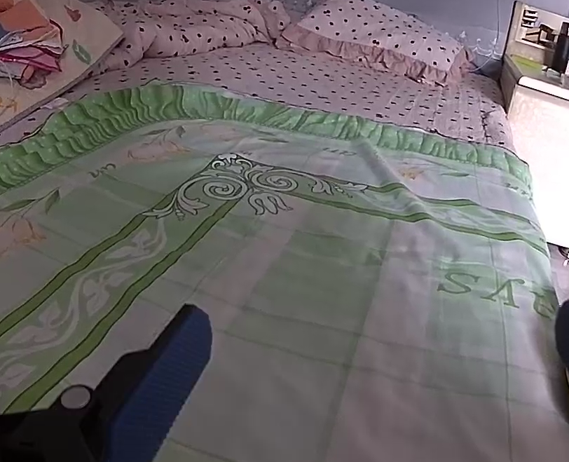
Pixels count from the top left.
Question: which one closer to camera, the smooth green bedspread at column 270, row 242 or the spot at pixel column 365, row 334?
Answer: Pretty sure it's the spot at pixel column 365, row 334.

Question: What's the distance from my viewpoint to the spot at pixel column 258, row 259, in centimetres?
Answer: Roughly 51 cm.

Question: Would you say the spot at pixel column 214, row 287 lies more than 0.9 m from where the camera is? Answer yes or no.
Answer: no

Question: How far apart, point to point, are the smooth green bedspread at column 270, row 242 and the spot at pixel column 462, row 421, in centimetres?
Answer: Around 32 cm, point to point.

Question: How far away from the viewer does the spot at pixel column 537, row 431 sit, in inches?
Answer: Looks like 12 in.

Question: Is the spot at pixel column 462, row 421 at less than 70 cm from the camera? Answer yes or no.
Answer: yes

